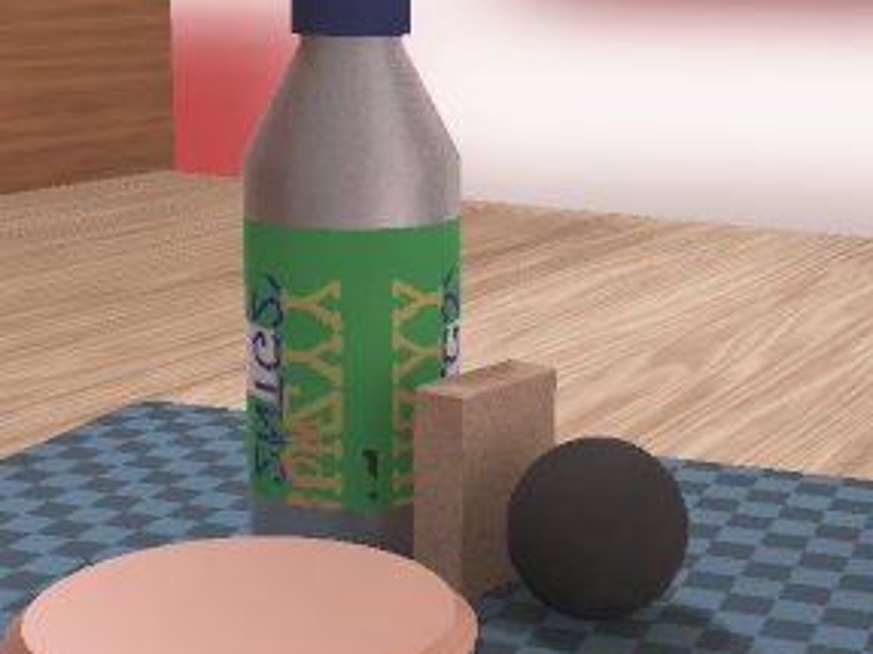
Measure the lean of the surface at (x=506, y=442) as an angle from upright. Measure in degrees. 0°
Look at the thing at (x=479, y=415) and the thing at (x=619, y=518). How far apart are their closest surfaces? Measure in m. 0.007 metres
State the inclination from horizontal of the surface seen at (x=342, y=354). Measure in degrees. 90°
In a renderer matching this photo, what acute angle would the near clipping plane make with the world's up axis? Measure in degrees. 12°
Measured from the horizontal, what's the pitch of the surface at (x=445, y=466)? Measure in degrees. 90°
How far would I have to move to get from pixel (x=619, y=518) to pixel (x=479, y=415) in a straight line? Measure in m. 0.045 metres
